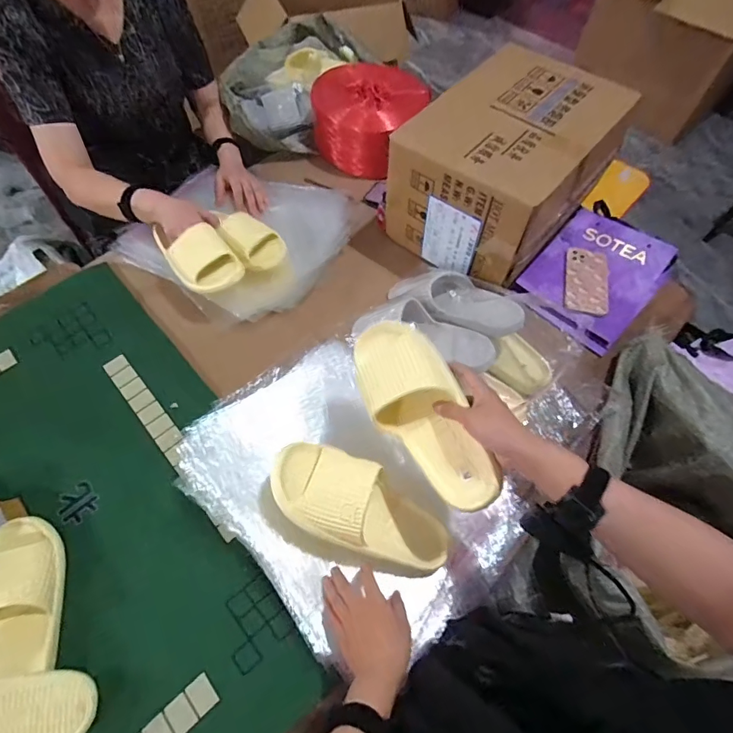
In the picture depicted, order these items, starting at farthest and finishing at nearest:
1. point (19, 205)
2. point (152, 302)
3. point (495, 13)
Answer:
point (495, 13) → point (19, 205) → point (152, 302)

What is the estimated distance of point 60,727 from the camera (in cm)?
51.9

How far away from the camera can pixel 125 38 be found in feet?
2.736

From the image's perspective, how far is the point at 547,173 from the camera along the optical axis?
0.677m

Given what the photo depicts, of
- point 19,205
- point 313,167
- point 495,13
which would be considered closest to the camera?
point 313,167

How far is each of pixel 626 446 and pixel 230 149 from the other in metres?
0.982

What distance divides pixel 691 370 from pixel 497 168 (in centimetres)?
44.8

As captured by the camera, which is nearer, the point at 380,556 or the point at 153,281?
the point at 380,556

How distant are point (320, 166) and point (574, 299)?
645mm

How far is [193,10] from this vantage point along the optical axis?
168.7 centimetres

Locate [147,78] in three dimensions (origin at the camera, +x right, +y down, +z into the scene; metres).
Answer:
(-0.446, -0.584, 0.885)

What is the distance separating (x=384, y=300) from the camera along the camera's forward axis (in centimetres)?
82.6

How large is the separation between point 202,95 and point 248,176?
258mm

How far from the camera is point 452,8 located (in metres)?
2.264

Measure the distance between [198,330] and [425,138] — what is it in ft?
1.663

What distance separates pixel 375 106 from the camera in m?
0.938

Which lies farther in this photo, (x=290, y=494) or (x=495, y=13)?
(x=495, y=13)

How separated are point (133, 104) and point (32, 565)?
33.66 inches

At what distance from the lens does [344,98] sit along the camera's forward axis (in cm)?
95.1

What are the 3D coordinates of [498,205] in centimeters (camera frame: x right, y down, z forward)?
(20.6, -25.1, 68.2)

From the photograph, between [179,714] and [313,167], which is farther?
[313,167]

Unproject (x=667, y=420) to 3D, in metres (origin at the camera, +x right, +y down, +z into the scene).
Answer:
(0.472, 0.085, 0.683)

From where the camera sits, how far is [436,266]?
2.851 ft
